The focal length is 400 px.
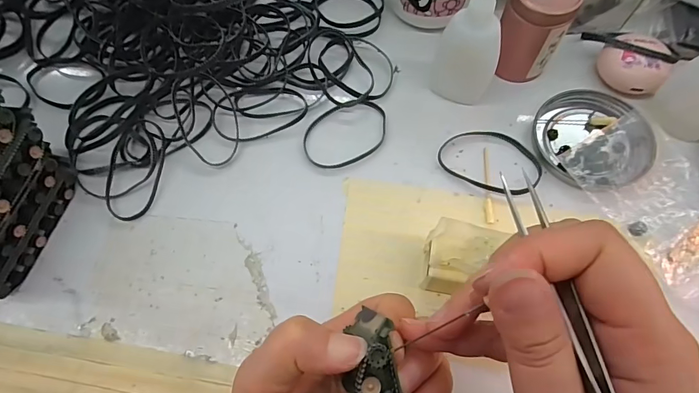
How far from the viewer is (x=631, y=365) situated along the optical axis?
0.12m

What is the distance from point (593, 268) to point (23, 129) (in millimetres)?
300

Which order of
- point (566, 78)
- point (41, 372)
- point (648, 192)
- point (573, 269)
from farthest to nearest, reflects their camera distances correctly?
point (566, 78) → point (648, 192) → point (41, 372) → point (573, 269)

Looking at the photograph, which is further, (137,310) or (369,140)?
(369,140)

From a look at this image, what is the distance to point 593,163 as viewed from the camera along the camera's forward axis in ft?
0.95

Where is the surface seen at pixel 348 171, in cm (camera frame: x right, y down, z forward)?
(-0.1, -1.8, 29.2)

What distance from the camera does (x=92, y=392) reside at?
0.740ft

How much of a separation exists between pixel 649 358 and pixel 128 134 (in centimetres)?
32.7

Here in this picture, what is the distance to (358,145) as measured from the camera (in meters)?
0.30

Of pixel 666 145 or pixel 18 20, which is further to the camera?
pixel 18 20

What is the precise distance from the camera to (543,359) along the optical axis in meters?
0.12

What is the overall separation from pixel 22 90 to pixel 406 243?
1.105 feet

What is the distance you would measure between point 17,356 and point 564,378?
0.29 m

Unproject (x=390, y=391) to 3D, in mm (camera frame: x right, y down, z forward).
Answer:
(16, 78, 158)

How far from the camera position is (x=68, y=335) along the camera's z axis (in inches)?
9.74

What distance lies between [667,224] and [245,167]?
28.2 cm

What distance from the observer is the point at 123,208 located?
0.28 metres

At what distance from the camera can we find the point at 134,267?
0.866 ft

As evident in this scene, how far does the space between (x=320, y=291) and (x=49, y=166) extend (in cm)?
20.1

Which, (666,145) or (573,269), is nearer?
(573,269)

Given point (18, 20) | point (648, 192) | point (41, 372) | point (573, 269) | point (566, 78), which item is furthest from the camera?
point (18, 20)

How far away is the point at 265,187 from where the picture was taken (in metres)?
0.29

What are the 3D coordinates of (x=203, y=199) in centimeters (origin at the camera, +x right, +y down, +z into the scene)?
(-10.4, 0.2, 28.6)
